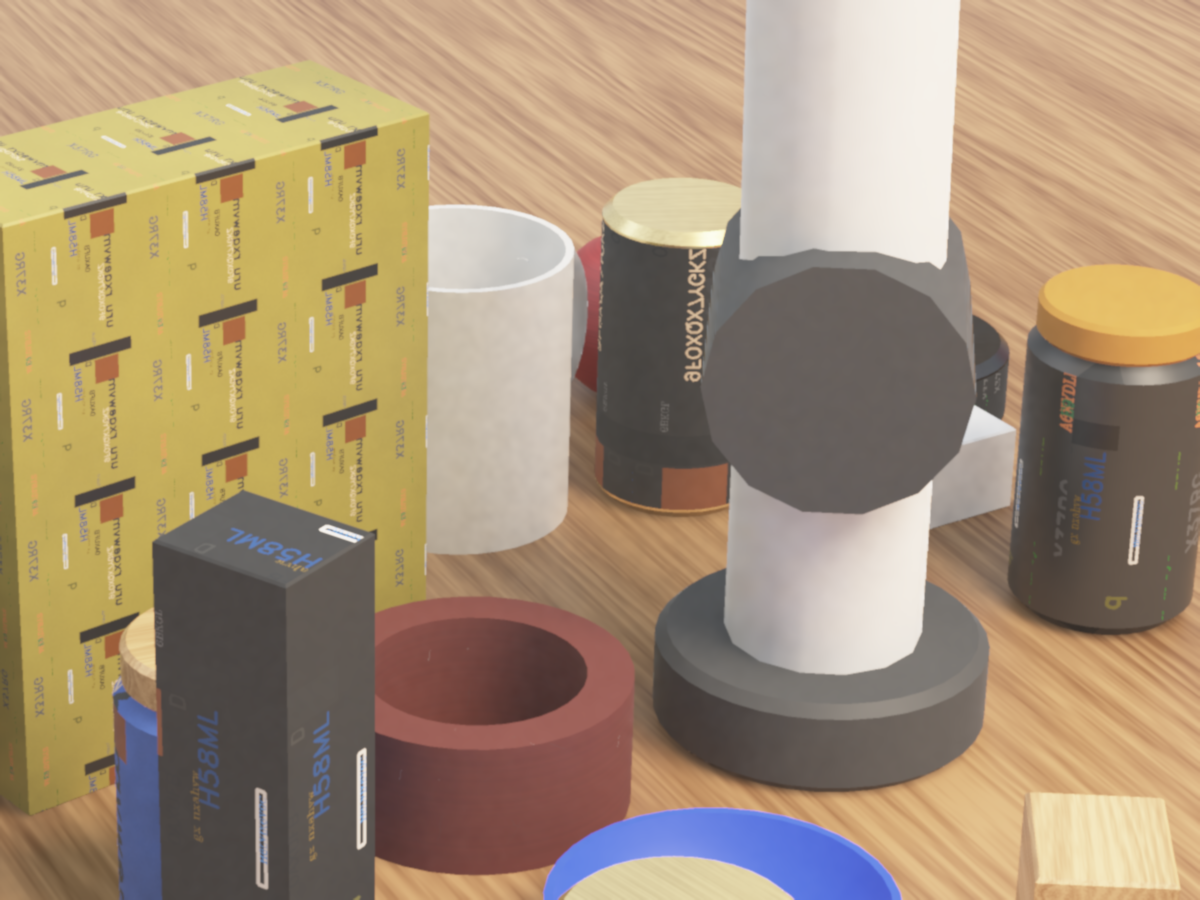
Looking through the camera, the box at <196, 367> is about 4.1 ft away.
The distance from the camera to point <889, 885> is 3.9 ft.
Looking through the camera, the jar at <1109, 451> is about 4.5 ft away.
